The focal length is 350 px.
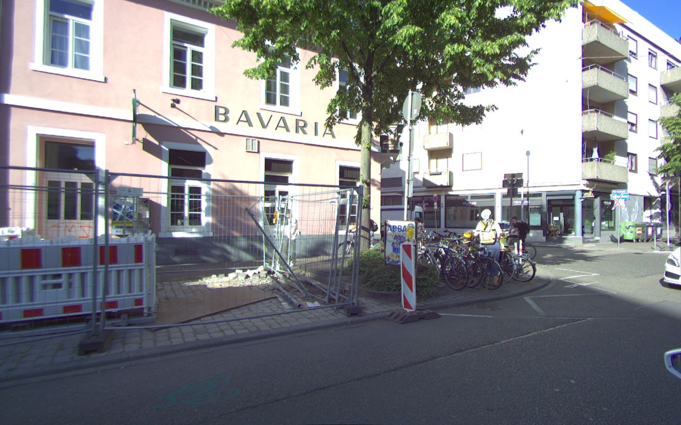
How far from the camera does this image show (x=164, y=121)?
34.6 ft

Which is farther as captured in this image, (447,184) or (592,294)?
(447,184)

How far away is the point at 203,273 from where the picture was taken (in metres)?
8.91

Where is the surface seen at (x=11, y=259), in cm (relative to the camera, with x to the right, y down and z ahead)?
(-405, 52, 426)

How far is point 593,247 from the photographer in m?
18.5

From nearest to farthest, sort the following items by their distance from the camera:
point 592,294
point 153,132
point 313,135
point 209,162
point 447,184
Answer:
point 592,294
point 153,132
point 209,162
point 313,135
point 447,184

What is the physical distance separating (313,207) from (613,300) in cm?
925

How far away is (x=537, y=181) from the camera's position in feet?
79.2

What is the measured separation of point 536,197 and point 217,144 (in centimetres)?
2188

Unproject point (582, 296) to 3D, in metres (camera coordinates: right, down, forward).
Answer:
(4.77, 1.55, 6.95)

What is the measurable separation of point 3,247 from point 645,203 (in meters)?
39.1

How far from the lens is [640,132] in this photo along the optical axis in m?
27.8

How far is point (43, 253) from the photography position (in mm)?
4404

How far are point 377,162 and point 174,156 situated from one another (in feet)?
25.1

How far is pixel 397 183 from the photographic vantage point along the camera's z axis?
101 feet

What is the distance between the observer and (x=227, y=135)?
37.8 ft

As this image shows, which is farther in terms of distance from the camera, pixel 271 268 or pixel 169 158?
pixel 169 158

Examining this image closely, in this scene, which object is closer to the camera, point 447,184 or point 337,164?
point 337,164

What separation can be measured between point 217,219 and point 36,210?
4.59 m

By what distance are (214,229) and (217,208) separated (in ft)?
2.22

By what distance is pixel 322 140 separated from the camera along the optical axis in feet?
43.5

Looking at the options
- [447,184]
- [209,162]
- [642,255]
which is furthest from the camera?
[447,184]

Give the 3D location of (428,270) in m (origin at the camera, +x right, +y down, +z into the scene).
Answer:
(1.74, 1.09, 7.10)
